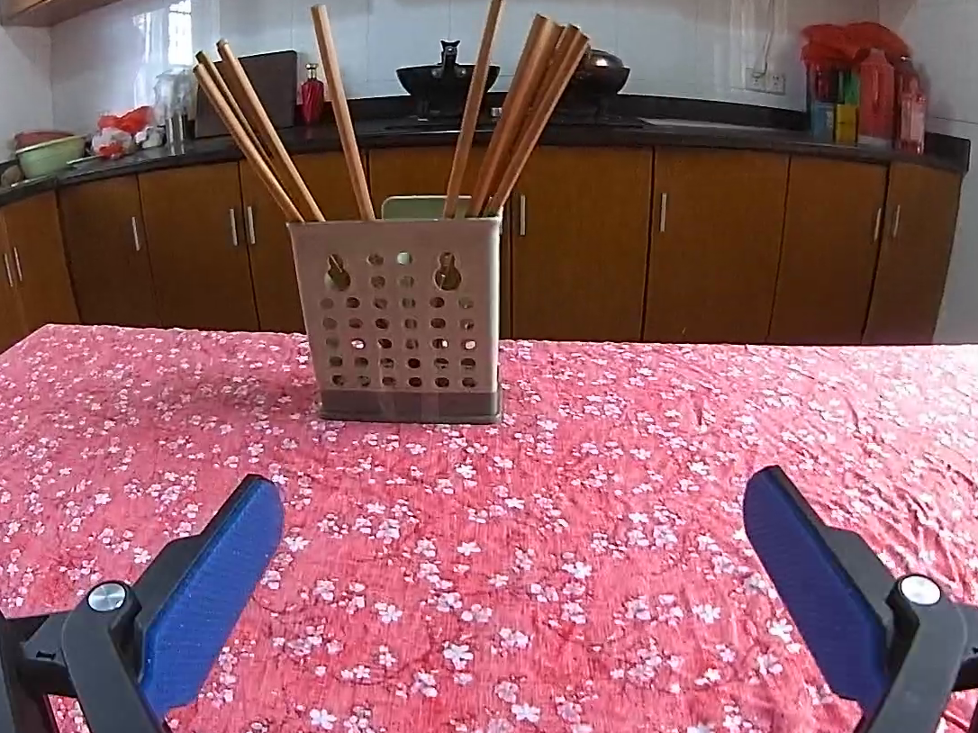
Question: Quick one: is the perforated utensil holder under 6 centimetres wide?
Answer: no

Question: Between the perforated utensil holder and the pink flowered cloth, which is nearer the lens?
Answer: the pink flowered cloth

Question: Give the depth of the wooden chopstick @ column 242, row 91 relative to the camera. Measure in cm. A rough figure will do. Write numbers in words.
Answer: twenty-six centimetres

